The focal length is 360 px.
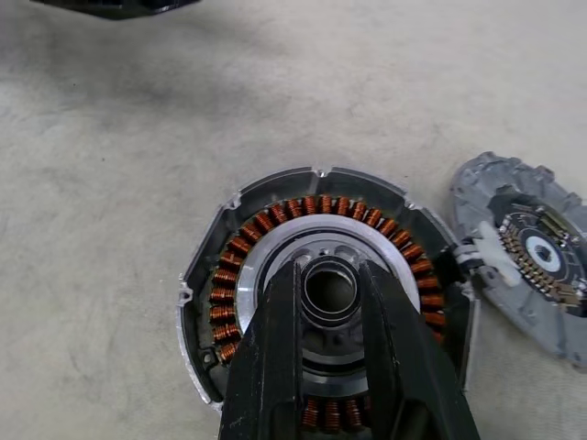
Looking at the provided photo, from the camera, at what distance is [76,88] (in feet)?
0.51

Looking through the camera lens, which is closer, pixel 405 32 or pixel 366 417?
pixel 366 417

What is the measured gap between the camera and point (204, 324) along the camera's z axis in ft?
0.36

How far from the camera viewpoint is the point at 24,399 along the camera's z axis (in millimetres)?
101

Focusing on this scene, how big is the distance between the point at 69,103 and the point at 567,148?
22.5cm

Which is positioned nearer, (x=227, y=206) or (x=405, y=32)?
(x=227, y=206)

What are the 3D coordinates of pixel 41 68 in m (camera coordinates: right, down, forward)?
(-0.111, -0.069, 0.161)

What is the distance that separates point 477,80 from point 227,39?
13.0cm

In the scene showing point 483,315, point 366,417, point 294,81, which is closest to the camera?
point 366,417

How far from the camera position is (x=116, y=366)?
0.11 metres

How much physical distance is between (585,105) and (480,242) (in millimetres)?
137

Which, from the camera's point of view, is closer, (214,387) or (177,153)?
(214,387)

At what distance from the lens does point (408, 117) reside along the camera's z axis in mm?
168

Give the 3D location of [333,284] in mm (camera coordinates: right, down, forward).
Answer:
(13, 18, 104)

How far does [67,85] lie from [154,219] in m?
0.08

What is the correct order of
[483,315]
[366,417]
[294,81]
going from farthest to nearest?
[294,81], [483,315], [366,417]

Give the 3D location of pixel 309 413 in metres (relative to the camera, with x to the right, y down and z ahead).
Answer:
(0.005, 0.048, 0.089)

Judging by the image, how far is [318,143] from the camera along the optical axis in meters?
0.15

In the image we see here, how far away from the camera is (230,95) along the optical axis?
164 mm

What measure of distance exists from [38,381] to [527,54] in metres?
0.27

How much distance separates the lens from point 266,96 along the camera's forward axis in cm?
16.6

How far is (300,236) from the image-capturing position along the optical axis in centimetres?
10.9

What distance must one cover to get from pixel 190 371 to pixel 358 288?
51 mm
